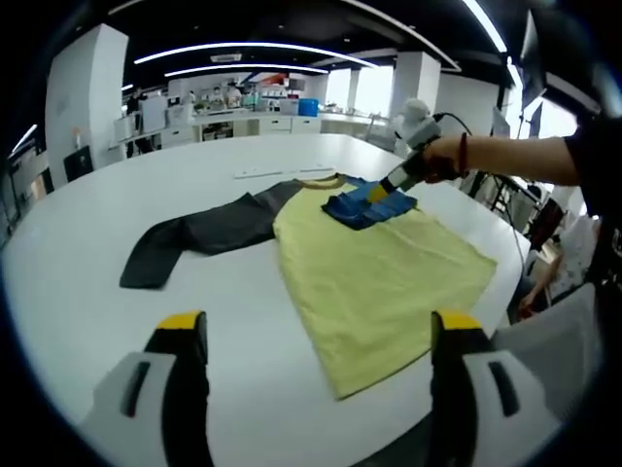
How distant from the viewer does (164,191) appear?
407 millimetres

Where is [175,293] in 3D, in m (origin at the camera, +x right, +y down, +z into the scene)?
(-0.176, 0.081, 0.199)

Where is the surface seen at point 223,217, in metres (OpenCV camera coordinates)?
(-0.167, -0.019, 0.335)

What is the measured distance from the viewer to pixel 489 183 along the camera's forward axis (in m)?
2.158

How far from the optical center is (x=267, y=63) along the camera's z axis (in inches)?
194.60

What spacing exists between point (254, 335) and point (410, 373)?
0.165 metres

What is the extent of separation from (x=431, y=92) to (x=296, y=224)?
5037mm

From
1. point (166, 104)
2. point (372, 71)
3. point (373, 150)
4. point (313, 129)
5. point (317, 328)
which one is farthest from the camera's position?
point (372, 71)

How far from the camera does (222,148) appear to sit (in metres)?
0.742

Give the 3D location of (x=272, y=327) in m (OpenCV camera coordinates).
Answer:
(-0.047, 0.103, 0.191)

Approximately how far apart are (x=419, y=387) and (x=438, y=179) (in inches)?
11.79

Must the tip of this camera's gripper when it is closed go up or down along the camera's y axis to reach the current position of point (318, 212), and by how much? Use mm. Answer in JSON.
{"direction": "up", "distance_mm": 79}

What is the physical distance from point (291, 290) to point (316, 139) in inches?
35.63

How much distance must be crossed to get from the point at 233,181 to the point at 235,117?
2262 millimetres

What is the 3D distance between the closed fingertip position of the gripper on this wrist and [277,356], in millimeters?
89

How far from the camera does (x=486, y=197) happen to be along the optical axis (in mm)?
2324

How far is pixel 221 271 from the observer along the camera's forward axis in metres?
0.242

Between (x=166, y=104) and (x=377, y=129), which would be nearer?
(x=166, y=104)

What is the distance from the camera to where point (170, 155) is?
2.237 ft

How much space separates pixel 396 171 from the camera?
30.2cm

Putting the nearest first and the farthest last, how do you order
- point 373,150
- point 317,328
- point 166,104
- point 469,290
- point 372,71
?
point 317,328 → point 469,290 → point 373,150 → point 166,104 → point 372,71

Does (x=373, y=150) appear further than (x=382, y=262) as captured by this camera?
Yes

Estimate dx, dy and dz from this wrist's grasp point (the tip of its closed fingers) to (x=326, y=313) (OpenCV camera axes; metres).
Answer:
(0.012, 0.043, 0.086)

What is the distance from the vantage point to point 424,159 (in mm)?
273

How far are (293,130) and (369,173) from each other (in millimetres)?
2084

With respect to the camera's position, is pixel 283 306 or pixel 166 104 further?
pixel 166 104

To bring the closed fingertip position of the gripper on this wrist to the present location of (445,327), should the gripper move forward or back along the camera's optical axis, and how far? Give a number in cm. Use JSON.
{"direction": "back", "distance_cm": 4.5}
